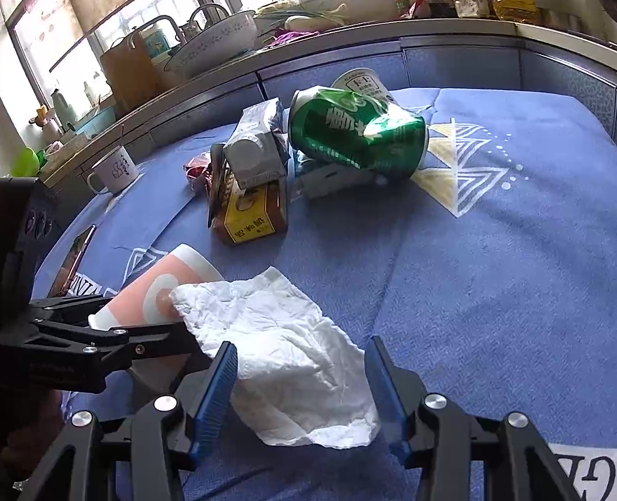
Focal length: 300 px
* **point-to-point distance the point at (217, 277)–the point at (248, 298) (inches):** 1.0
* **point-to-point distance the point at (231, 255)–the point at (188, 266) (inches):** 3.0
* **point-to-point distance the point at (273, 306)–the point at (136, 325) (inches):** 3.2
